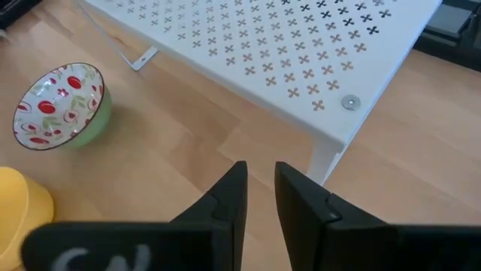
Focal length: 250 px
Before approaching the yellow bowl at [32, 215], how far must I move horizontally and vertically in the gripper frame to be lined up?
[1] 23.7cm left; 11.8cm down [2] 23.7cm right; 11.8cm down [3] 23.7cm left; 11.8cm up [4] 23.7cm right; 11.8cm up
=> 1
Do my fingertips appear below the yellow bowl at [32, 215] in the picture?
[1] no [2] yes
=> 1
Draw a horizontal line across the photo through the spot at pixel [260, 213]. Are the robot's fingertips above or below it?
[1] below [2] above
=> 2
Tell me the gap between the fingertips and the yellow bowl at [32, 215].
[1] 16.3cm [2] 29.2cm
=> 2
